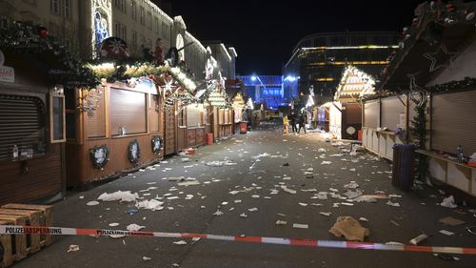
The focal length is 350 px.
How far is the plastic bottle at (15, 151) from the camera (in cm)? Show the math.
Edges: (15, 144), (15, 158)
Real span ≈ 29.4 cm
Span in the image = 158 - 144 = 14 px
Distance from the camera = focal length * real span / span in the image = 350 * 29.4 / 14 = 735.0 cm
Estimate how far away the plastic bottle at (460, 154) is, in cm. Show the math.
Edges: (459, 144), (460, 161)
Real span ≈ 36.9 cm
Span in the image = sqrt((460 - 459)^2 + (161 - 144)^2) = 17 px
Distance from the camera = focal length * real span / span in the image = 350 * 36.9 / 17 = 759.7 cm
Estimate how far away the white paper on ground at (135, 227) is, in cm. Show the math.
Edges: (126, 227), (144, 227)
Real span ≈ 32.8 cm
Span in the image = 144 - 126 = 18 px
Distance from the camera = focal length * real span / span in the image = 350 * 32.8 / 18 = 637.8 cm
